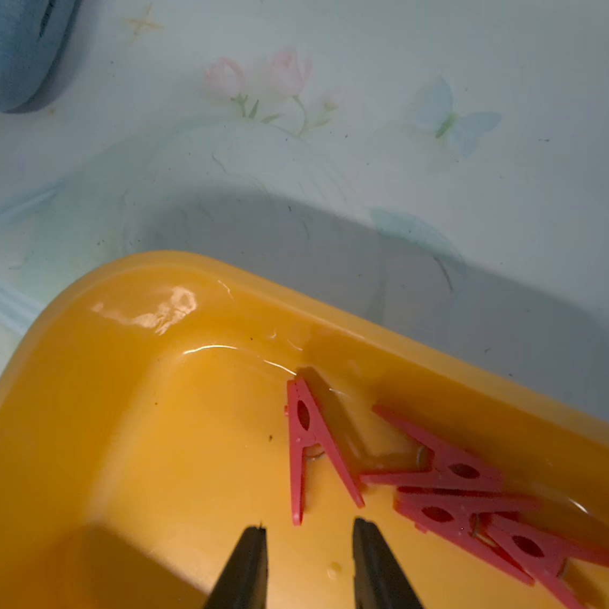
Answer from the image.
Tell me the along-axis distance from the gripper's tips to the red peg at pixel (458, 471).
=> About 49mm along the axis.
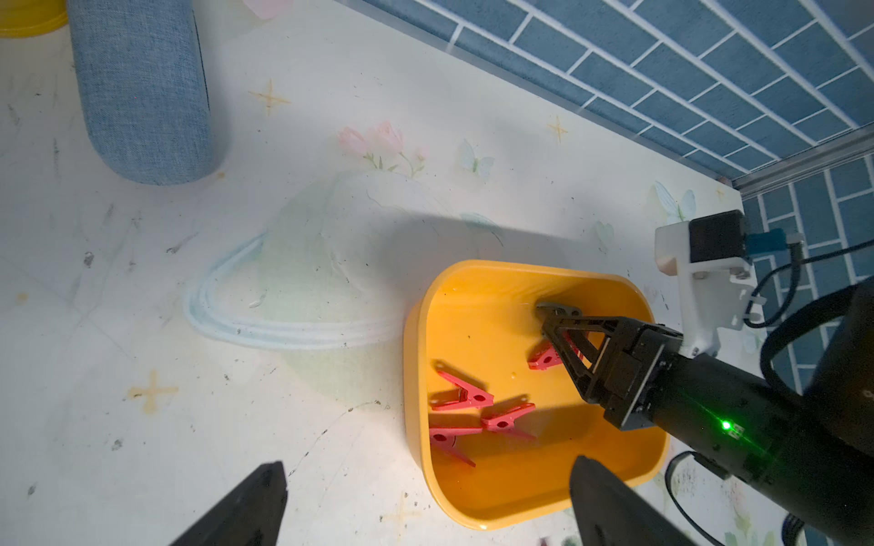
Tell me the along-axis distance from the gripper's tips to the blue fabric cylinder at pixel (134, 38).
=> About 166mm along the axis.
